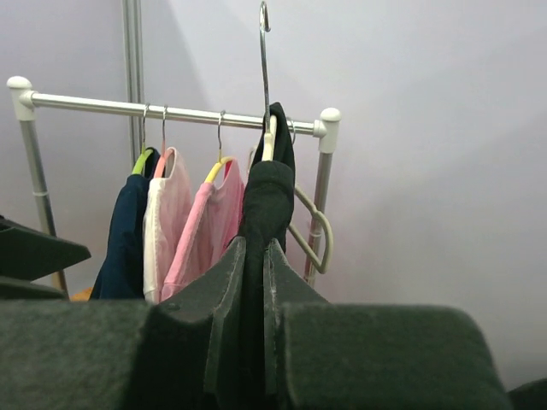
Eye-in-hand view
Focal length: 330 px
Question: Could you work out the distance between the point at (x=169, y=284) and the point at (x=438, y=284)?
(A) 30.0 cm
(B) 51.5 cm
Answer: (B) 51.5 cm

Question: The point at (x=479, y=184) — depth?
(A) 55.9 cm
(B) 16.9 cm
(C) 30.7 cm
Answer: (A) 55.9 cm

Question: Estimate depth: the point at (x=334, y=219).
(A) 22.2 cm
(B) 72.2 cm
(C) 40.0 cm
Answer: (B) 72.2 cm

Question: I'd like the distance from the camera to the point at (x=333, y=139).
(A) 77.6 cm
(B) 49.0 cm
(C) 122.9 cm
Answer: (B) 49.0 cm

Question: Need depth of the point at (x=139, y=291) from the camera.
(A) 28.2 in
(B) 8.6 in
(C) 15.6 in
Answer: (C) 15.6 in

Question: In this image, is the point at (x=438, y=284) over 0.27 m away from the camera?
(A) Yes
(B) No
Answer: (A) Yes

